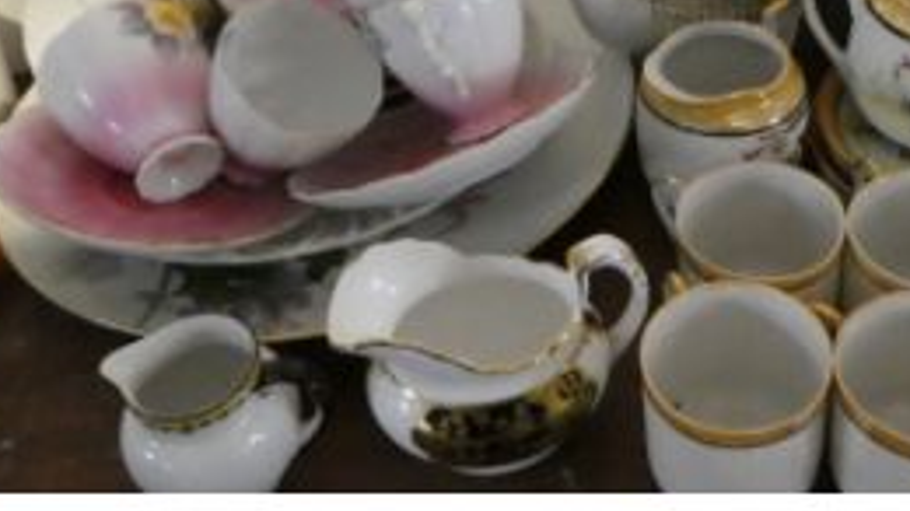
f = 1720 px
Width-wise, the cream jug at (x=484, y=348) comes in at 11.8cm.
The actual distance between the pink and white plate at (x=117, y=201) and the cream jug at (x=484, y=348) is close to 17.1cm.
